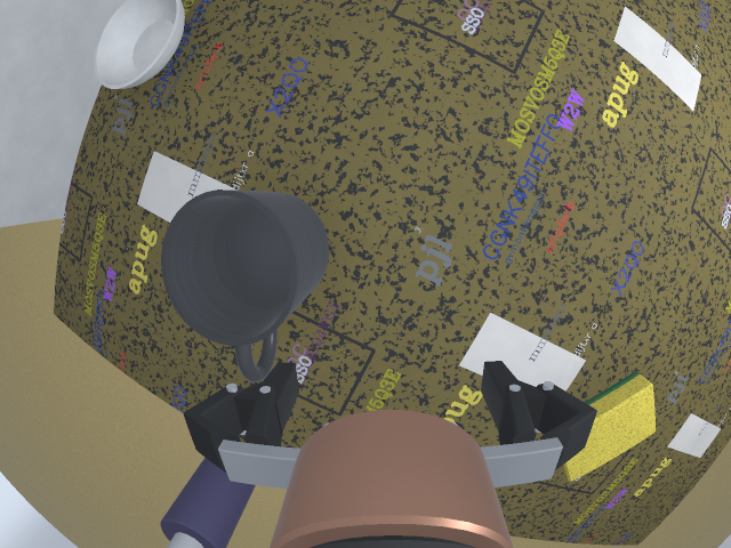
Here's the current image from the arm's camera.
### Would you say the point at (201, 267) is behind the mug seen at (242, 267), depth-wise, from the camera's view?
No.

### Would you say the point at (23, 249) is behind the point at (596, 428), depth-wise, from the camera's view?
Yes.

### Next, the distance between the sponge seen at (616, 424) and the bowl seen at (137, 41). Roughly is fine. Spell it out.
Fifty-two centimetres.

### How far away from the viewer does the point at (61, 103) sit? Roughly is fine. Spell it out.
Thirty-six centimetres.

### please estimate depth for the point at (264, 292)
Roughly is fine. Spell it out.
Twenty-four centimetres.

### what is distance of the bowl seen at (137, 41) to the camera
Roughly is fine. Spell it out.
Twenty-one centimetres.

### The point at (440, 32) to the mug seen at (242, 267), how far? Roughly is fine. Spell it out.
Twenty-two centimetres.

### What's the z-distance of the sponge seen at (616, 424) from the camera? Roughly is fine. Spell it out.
Twenty-one centimetres.

